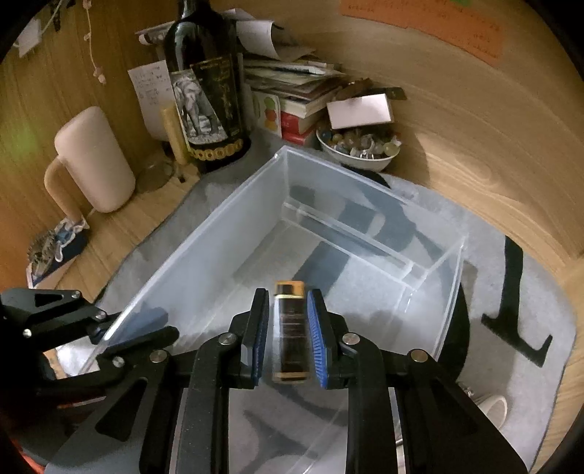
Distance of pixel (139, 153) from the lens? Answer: approximately 30.4cm
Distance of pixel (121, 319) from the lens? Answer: approximately 9.9cm
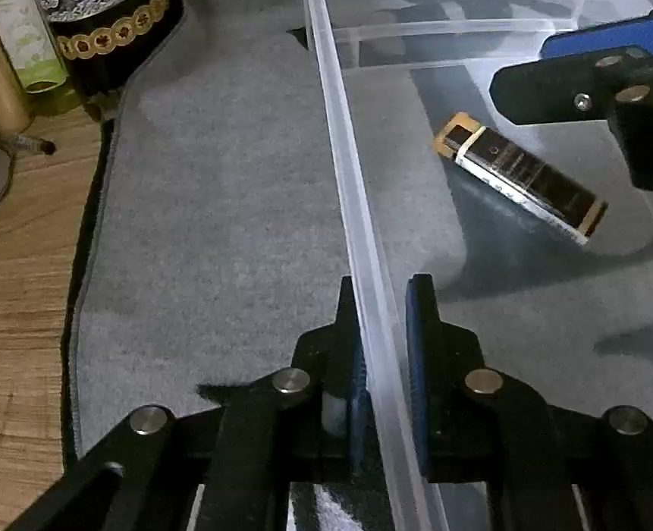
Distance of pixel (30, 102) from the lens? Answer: approximately 24.0cm
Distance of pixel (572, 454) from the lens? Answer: approximately 6.5cm
